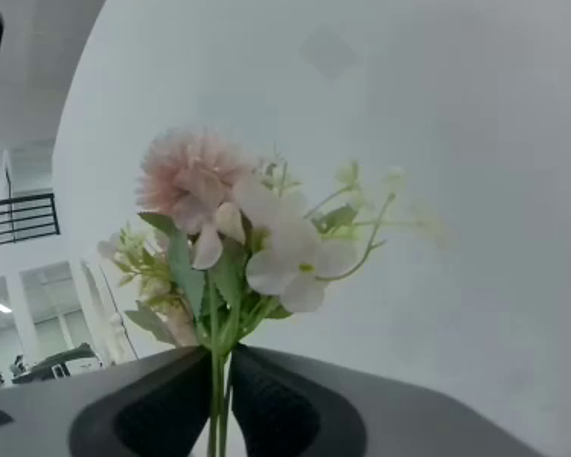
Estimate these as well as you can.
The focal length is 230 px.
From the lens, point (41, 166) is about 342 centimetres away.
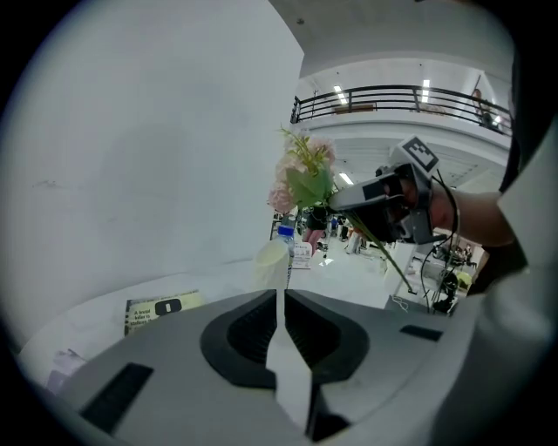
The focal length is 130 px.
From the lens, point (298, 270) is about 54 centimetres away.
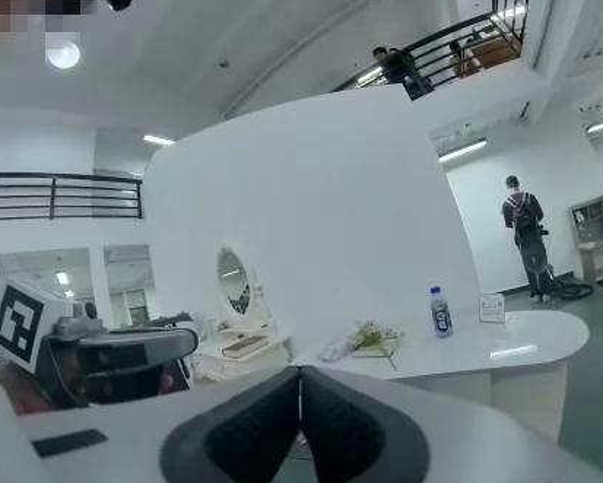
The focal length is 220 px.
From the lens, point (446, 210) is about 99 centimetres away.
